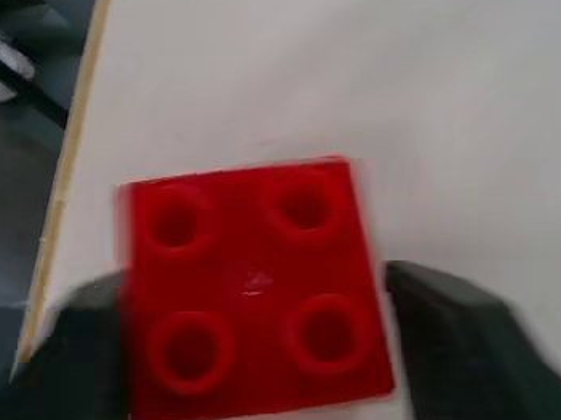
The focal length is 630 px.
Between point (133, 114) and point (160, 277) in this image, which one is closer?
point (160, 277)

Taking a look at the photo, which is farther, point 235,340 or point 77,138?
point 77,138

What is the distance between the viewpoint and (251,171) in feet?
0.315

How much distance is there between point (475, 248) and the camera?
0.394ft

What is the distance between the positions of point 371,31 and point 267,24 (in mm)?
23

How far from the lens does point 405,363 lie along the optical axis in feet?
0.307

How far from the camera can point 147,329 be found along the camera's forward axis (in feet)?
0.284

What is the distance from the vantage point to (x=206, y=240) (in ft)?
0.299

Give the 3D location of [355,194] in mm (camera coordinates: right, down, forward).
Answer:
(11, -2, 96)

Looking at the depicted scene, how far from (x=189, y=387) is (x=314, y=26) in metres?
0.091

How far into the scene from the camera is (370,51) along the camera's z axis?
0.460ft

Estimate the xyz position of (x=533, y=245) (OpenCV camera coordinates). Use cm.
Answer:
(4.7, 0.7, 12.1)

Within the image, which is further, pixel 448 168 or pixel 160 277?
pixel 448 168

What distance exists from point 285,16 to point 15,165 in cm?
23.9

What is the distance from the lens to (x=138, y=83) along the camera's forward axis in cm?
14.1

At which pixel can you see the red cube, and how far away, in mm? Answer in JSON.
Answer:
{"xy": [258, 289], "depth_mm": 89}

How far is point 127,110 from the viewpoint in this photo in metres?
0.138

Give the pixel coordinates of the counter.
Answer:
(502, 42)

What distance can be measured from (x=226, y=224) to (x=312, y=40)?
6.6 cm
